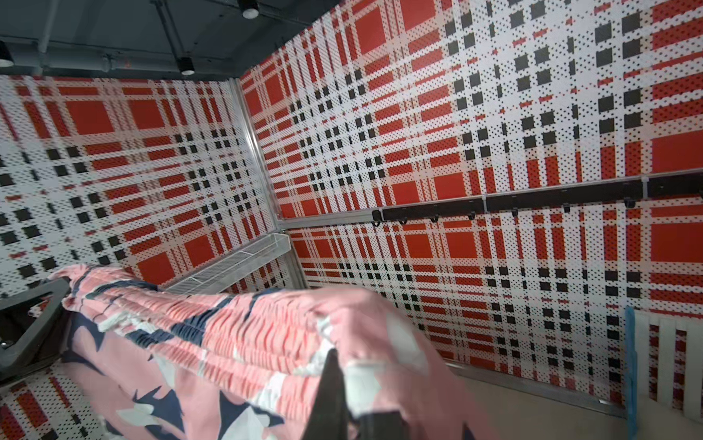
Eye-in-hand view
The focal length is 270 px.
depth reading for the spot at (455,358) = 0.79 m
depth reading for the spot at (276,282) = 0.99 m
depth reading for the spot at (582,235) = 0.53 m
depth reading for the spot at (589,326) = 0.57 m
depth reading for the spot at (590,44) = 0.43 m
depth reading for the spot at (287,373) = 0.11 m
distance from camera to the spot at (352,271) = 0.90 m
the spot at (582,235) to the spot at (590,44) dist = 0.32 m
